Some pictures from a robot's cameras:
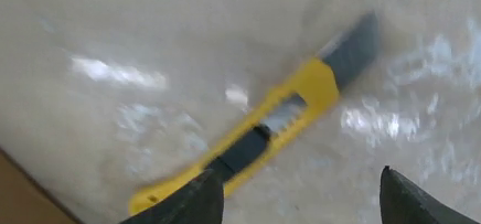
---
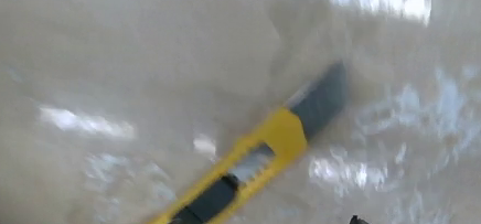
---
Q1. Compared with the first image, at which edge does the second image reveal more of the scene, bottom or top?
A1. top

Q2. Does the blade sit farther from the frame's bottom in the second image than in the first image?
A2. no

